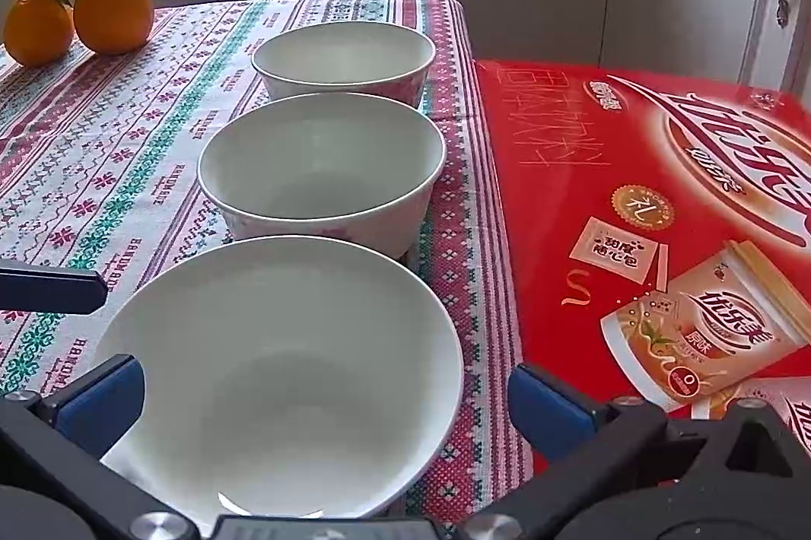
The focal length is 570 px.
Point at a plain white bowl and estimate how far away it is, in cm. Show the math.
Pixel: (353, 55)
Opposite edges: (252, 58), (430, 65)
Size in the image = √((430 − 252)² + (65 − 58)²) = 178 px
True size ≈ 11.0 cm
Distance = focal length × true size ÷ size in the image = 570 × 11.0 ÷ 178 = 35.2 cm
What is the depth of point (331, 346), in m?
0.196
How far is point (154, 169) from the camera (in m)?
0.348
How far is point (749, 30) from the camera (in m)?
0.546
